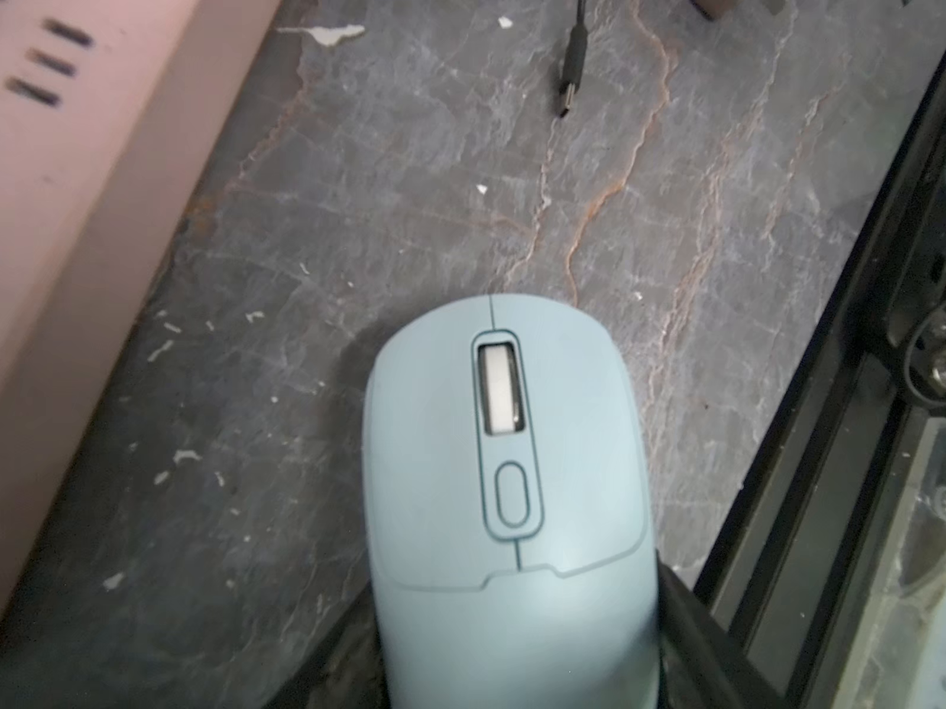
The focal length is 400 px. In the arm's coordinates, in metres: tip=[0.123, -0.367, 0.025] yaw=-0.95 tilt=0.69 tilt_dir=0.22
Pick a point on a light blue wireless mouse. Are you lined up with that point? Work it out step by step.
Light blue wireless mouse: pixel (504, 490)
Spot straight below the gripper: (502, 557)
Error right in the image ≈ -0.012 m
Error up in the image ≈ 0.025 m
Image right, in the arm's axes = (cos(yaw), sin(yaw)) = (cos(-0.95), sin(-0.95)) = (0.582, -0.813)
Image up, in the arm's axes = (-sin(yaw), cos(yaw)) = (0.813, 0.582)
Move = error right × image right + error up × image up = -0.012 × (0.582, -0.813) + 0.025 × (0.813, 0.582) = (0.013, 0.024) m
Goal = tip + move = (0.123, -0.367) + (0.013, 0.024) = (0.136, -0.343) m
Length of the move = √(0.013² + 0.024²) = 0.027 m
Lined up (within 0.02 m)? 0.027 ≥ 0.02, so no
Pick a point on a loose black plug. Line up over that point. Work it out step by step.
Loose black plug: pixel (572, 85)
Spot straight below the gripper: (502, 557)
Error right in the image ≈ 0.024 m
Error up in the image ≈ 0.143 m
Image right, in the arm's axes = (cos(yaw), sin(yaw)) = (cos(-0.95), sin(-0.95)) = (0.582, -0.813)
Image up, in the arm's axes = (-sin(yaw), cos(yaw)) = (0.813, 0.582)
Move = error right × image right + error up × image up = 0.024 × (0.582, -0.813) + 0.143 × (0.813, 0.582) = (0.130, 0.064) m
Goal = tip + move = (0.123, -0.367) + (0.130, 0.064) = (0.253, -0.303) m
Length of the move = √(0.130² + 0.064²) = 0.145 m
Lined up before moving (within 0.02 m)? 0.145 ≥ 0.02, so no
